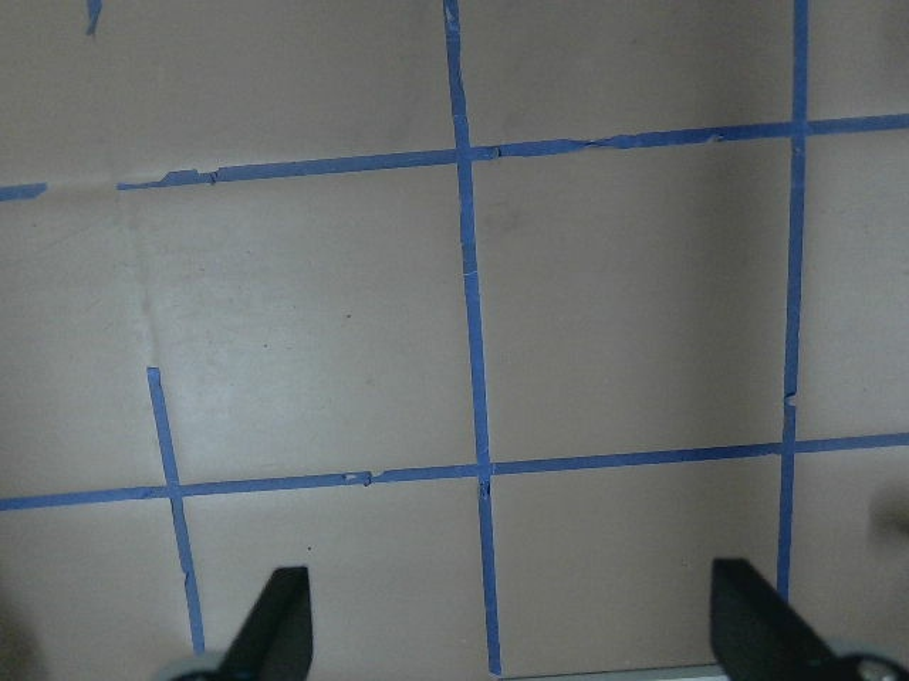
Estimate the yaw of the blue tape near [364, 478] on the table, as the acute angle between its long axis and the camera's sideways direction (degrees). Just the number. 4
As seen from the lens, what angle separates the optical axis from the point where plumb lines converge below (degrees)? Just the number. 12
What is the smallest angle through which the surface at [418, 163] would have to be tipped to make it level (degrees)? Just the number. 0
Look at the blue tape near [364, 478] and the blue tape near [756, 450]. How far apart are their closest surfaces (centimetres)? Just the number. 1.1
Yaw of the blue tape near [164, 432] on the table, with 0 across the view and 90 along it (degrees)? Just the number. 86
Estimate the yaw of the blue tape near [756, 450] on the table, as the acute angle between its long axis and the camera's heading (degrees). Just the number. 83
